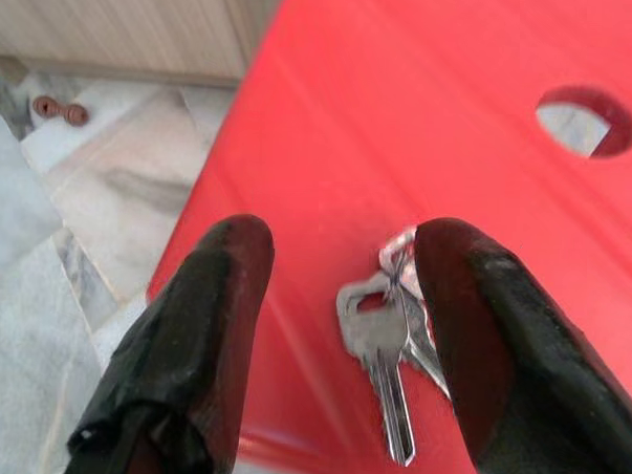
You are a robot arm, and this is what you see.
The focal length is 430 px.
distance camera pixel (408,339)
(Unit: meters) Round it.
0.12 meters
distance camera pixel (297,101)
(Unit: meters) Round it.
0.16 meters
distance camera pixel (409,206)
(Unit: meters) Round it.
0.13 meters
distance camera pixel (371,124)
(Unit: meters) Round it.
0.15 meters
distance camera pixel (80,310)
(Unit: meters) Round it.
0.61 meters
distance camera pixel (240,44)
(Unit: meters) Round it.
0.57 meters
